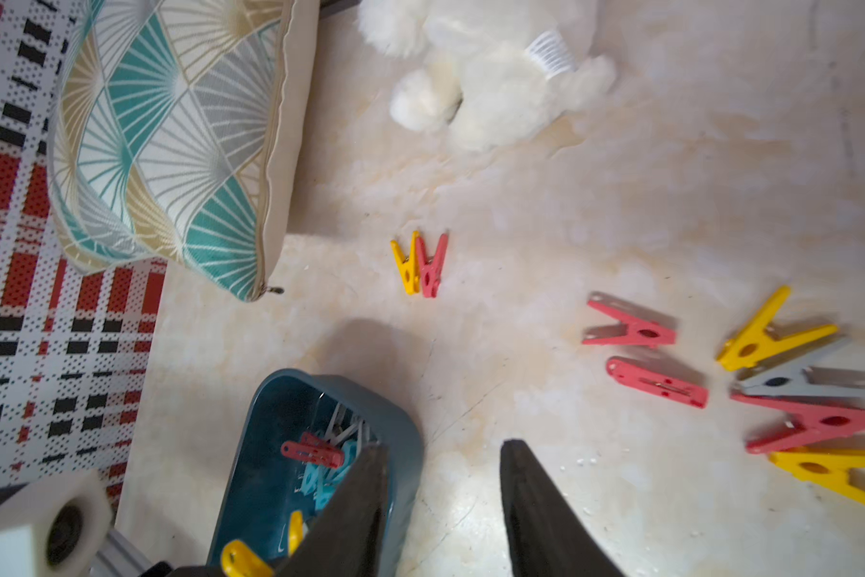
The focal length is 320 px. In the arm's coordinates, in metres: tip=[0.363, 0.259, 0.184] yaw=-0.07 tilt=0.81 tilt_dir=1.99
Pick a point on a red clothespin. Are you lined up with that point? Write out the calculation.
Red clothespin: pixel (630, 375)
Where the gripper would land if lowered vertically: (547, 407)
Offset right in the picture ≈ 0.056 m
Offset up in the picture ≈ 0.023 m
Picture right, in the arm's axes = (cos(yaw), sin(yaw)) = (cos(-0.07), sin(-0.07)) = (0.998, -0.070)
Picture up, in the arm's axes = (-sin(yaw), cos(yaw)) = (0.070, 0.998)
Move = offset right × picture right + offset up × picture up = 0.056 × (0.998, -0.070) + 0.023 × (0.070, 0.998) = (0.057, 0.019) m
Target = tip + move = (0.363, 0.259) + (0.057, 0.019) = (0.420, 0.278) m
Distance to move = √(0.057² + 0.019²) = 0.060 m
Lined up (within 0.02 m)? 0.060 ≥ 0.02, so no
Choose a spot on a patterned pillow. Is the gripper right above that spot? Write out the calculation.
Patterned pillow: pixel (172, 79)
Where the gripper would land if lowered vertically: (547, 407)
Offset right in the picture ≈ -0.255 m
Offset up in the picture ≈ 0.241 m
Picture right, in the arm's axes = (cos(yaw), sin(yaw)) = (cos(-0.07), sin(-0.07)) = (0.998, -0.070)
Picture up, in the arm's axes = (-sin(yaw), cos(yaw)) = (0.070, 0.998)
Move = offset right × picture right + offset up × picture up = -0.255 × (0.998, -0.070) + 0.241 × (0.070, 0.998) = (-0.238, 0.258) m
Target = tip + move = (0.363, 0.259) + (-0.238, 0.258) = (0.125, 0.517) m
Distance to move = √((-0.238)² + 0.258²) = 0.351 m
Lined up (within 0.02 m)? 0.351 ≥ 0.02, so no
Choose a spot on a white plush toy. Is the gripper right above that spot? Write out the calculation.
White plush toy: pixel (499, 79)
Where the gripper would land if lowered vertically: (547, 407)
Offset right in the picture ≈ -0.004 m
Offset up in the picture ≈ 0.199 m
Picture right, in the arm's axes = (cos(yaw), sin(yaw)) = (cos(-0.07), sin(-0.07)) = (0.998, -0.070)
Picture up, in the arm's axes = (-sin(yaw), cos(yaw)) = (0.070, 0.998)
Move = offset right × picture right + offset up × picture up = -0.004 × (0.998, -0.070) + 0.199 × (0.070, 0.998) = (0.010, 0.199) m
Target = tip + move = (0.363, 0.259) + (0.010, 0.199) = (0.373, 0.458) m
Distance to move = √(0.010² + 0.199²) = 0.199 m
Lined up (within 0.02 m)? 0.199 ≥ 0.02, so no
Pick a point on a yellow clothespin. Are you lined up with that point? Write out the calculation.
Yellow clothespin: pixel (752, 347)
Where the gripper would land if lowered vertically: (547, 407)
Offset right in the picture ≈ 0.122 m
Offset up in the picture ≈ 0.039 m
Picture right, in the arm's axes = (cos(yaw), sin(yaw)) = (cos(-0.07), sin(-0.07)) = (0.998, -0.070)
Picture up, in the arm's axes = (-sin(yaw), cos(yaw)) = (0.070, 0.998)
Move = offset right × picture right + offset up × picture up = 0.122 × (0.998, -0.070) + 0.039 × (0.070, 0.998) = (0.124, 0.030) m
Target = tip + move = (0.363, 0.259) + (0.124, 0.030) = (0.487, 0.289) m
Distance to move = √(0.124² + 0.030²) = 0.128 m
Lined up (within 0.02 m)? 0.128 ≥ 0.02, so no
